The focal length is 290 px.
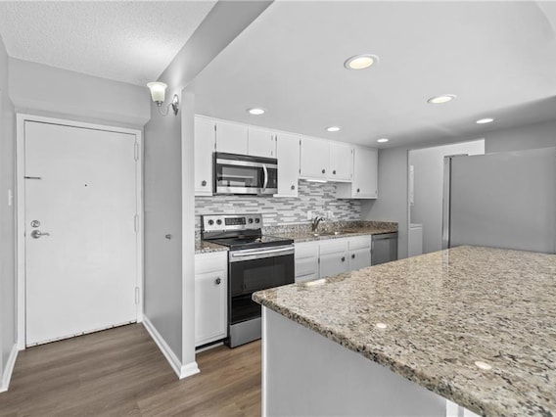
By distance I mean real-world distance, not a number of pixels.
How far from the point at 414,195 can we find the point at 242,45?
4676mm

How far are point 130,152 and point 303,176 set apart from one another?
6.50ft

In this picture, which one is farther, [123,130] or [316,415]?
[123,130]

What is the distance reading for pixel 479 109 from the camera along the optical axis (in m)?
2.66

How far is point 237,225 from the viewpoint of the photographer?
327cm

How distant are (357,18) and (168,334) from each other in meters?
2.49

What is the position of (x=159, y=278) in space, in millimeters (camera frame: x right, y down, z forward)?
(-1081, 634, 2568)

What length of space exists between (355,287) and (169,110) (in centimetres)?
192

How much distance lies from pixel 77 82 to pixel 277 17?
1915 mm

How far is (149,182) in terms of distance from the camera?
279 cm

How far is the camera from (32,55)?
80.6 inches

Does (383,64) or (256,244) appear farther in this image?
(256,244)

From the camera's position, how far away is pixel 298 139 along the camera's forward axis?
3574 mm

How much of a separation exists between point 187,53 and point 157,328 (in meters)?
2.29

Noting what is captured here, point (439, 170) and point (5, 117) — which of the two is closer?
point (5, 117)

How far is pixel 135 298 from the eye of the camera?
2967 mm

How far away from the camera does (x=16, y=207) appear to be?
2.37 m

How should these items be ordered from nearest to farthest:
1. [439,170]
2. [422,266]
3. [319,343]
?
[319,343]
[422,266]
[439,170]

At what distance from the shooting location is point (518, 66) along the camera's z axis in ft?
6.06

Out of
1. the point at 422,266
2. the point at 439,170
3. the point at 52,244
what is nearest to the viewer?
the point at 422,266

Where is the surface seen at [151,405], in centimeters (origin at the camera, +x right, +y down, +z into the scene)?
(-79, 123, 176)

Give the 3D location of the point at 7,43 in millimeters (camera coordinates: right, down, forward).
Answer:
(-1850, -1126, 1890)

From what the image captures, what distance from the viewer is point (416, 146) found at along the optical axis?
4.21 m
